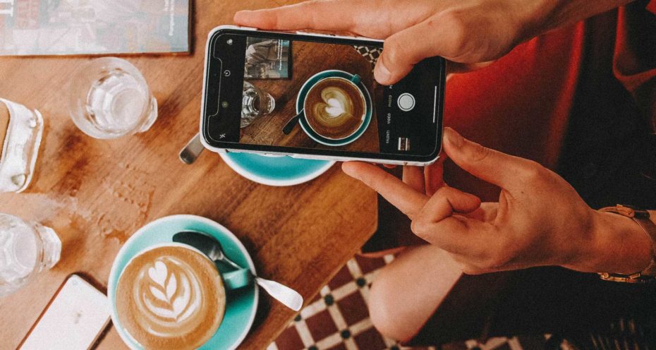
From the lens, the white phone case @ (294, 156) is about 13 inches away.
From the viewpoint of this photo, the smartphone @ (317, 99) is 13 inches away.
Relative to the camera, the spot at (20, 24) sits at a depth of 14 inches.
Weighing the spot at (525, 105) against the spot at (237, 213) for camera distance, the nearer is the spot at (237, 213).
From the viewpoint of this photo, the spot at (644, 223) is 14 inches away.
